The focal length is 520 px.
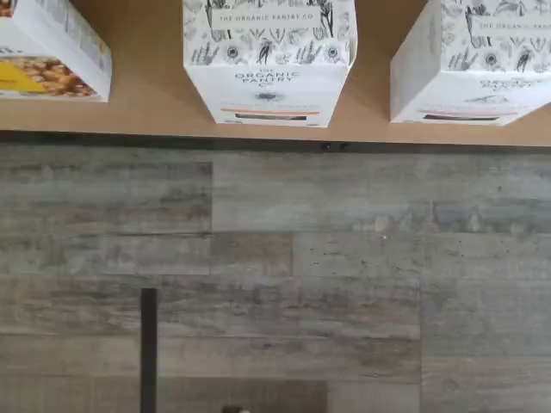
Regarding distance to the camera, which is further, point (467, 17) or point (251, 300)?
point (251, 300)

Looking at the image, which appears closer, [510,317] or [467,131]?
[467,131]

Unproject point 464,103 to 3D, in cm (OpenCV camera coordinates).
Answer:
(15.8, -9.8, 45.4)

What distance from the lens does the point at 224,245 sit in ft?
2.034

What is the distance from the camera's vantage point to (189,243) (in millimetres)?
620

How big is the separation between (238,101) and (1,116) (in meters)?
0.277

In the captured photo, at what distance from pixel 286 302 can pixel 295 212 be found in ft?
0.355

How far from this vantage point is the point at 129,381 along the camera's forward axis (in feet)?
2.007

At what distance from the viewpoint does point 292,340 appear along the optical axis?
612 millimetres

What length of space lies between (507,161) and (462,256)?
126mm

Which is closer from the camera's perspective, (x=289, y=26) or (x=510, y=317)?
(x=289, y=26)

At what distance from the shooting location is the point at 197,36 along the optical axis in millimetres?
371

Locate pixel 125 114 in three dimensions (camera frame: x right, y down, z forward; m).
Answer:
(-0.168, -0.109, 0.556)

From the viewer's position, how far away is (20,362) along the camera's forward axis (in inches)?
24.19

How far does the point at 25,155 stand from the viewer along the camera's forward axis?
628 millimetres

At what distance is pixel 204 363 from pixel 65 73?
349mm

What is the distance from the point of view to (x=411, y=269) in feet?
2.020

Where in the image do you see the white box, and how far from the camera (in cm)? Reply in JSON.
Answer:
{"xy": [269, 59], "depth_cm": 37.1}
